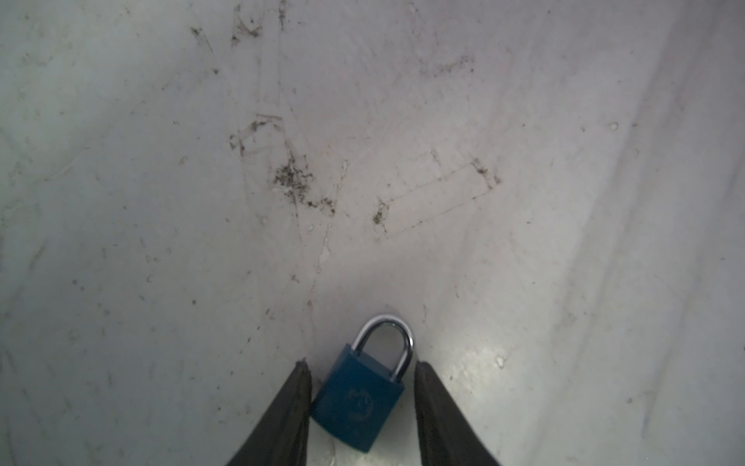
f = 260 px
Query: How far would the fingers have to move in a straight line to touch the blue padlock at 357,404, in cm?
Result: 0.7 cm
